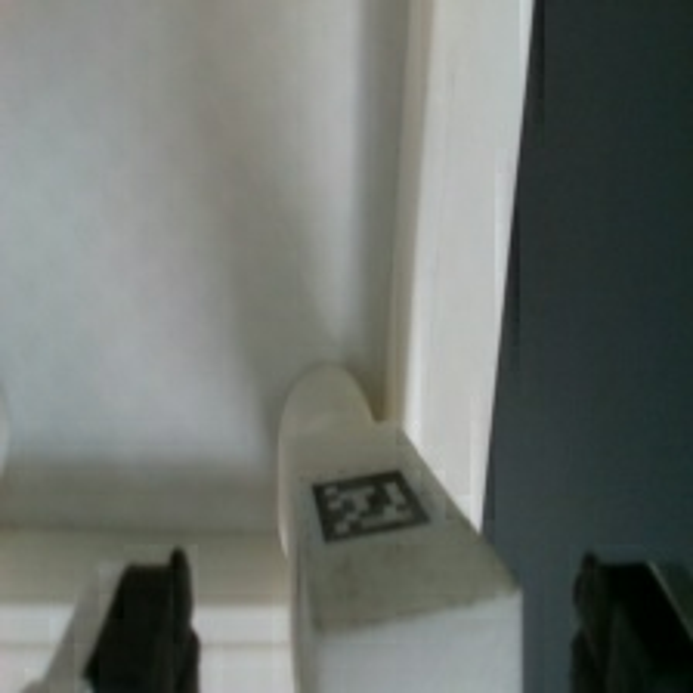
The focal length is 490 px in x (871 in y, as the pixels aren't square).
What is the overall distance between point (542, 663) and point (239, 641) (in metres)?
0.124

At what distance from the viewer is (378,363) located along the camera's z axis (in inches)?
6.47

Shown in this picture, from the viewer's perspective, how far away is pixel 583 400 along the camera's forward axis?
18.3cm

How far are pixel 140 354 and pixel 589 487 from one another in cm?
16.4

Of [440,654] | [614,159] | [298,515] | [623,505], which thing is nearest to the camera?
[440,654]

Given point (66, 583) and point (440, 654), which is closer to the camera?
point (440, 654)

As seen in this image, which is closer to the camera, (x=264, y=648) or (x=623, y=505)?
(x=264, y=648)

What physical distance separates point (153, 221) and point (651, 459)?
0.188 m

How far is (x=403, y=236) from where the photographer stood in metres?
0.148

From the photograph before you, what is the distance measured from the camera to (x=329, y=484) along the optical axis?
104 mm

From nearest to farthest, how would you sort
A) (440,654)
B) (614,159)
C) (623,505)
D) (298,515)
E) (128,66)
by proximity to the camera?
(440,654), (298,515), (128,66), (614,159), (623,505)

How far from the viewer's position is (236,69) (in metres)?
0.145

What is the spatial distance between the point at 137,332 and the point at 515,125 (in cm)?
11.6

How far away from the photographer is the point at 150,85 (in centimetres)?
14.2

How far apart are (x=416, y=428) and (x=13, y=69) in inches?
4.97

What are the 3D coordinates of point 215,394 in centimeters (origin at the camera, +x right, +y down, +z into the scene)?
(-4.4, 1.0, 15.8)

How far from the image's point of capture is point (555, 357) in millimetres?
178

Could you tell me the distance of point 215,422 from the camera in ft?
0.521

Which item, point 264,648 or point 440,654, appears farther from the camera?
point 264,648

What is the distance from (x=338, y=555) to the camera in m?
0.082

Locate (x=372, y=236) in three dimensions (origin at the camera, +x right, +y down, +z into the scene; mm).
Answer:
(7, -19, 158)

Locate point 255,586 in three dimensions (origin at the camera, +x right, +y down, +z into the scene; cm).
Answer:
(-2.9, 4.2, 15.0)

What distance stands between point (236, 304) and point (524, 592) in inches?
4.96
